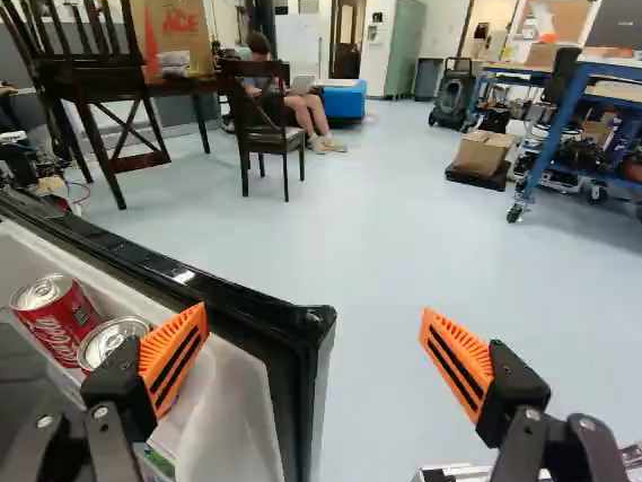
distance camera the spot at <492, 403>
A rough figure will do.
11 cm
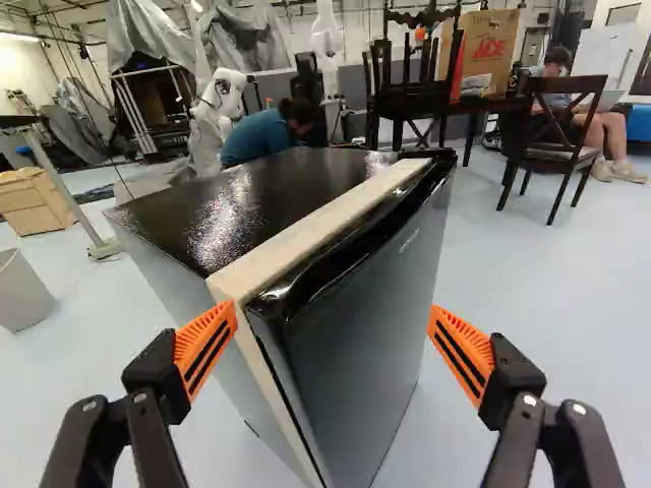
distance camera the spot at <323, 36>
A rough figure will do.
153 cm
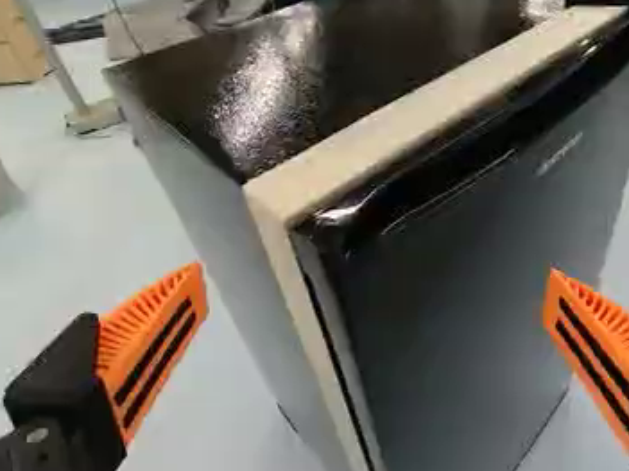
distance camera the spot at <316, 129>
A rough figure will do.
30 cm
